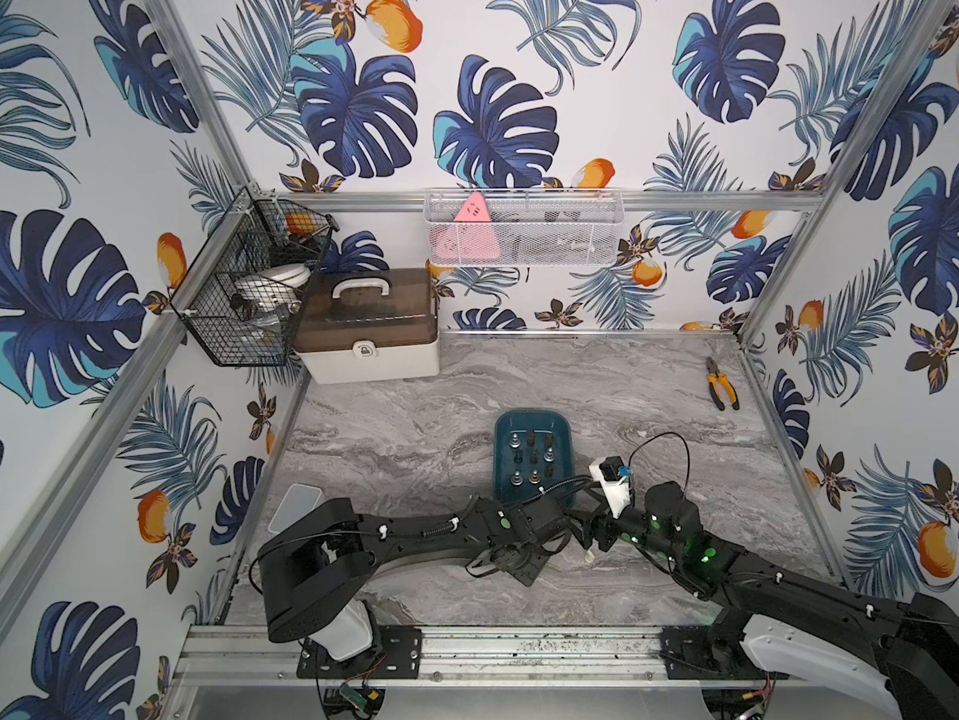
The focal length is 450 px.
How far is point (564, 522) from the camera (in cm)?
66.5
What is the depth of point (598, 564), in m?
0.860
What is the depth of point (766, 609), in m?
0.559
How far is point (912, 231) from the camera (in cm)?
75.6
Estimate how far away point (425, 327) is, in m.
1.026
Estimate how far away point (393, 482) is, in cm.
96.2
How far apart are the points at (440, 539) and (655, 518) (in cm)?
30.5
